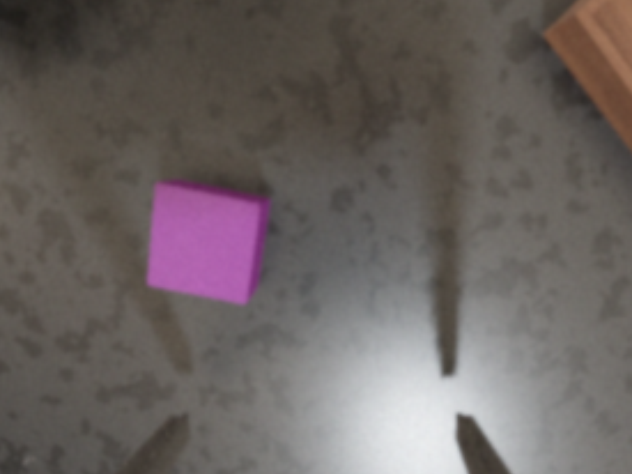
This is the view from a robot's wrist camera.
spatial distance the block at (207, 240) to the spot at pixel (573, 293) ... 10.4 centimetres.
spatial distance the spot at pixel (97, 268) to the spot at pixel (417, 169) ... 9.6 centimetres.
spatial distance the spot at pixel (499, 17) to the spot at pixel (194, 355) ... 12.6 centimetres.
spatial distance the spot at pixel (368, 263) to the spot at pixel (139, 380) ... 8.1 centimetres.
